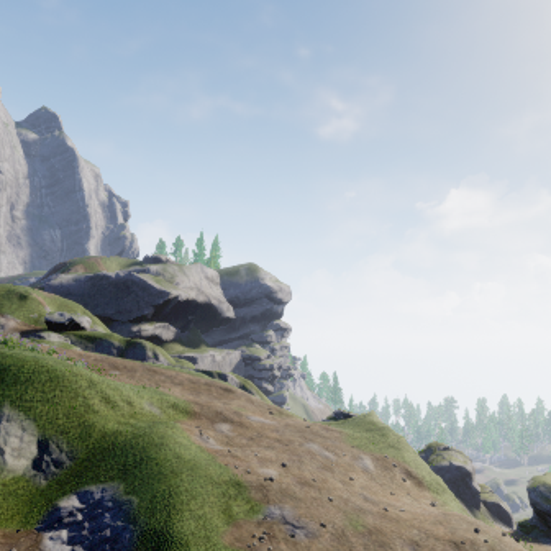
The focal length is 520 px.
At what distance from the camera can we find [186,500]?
21.8 metres

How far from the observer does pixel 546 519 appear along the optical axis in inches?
1311

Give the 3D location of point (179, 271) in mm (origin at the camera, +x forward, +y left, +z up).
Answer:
(80537, 13174, 1108)

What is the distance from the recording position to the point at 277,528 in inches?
807

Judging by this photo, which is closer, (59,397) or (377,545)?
(377,545)

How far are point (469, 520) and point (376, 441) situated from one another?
958cm

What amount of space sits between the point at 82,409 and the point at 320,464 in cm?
1199

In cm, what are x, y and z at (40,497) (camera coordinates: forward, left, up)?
(2394, 891, -851)

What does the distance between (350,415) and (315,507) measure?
1836cm

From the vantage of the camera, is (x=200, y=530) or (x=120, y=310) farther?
(x=120, y=310)

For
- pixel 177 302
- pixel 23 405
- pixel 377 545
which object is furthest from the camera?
pixel 177 302

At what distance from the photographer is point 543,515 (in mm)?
33462

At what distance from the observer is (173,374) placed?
40.8 m

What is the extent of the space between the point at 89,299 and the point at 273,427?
150 ft

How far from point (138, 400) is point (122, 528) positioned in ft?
35.7

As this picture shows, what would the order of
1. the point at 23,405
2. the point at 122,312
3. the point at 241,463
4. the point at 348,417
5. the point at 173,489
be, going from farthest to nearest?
the point at 122,312 > the point at 348,417 > the point at 23,405 > the point at 241,463 > the point at 173,489

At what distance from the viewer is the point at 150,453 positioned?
25364 mm

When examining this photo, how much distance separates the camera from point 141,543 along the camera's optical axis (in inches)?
794

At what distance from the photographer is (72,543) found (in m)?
20.9

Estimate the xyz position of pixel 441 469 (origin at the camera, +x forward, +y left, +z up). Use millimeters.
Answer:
(50061, -15998, -17998)

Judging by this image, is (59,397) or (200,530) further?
(59,397)

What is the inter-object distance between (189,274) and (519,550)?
216ft

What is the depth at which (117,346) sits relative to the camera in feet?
171
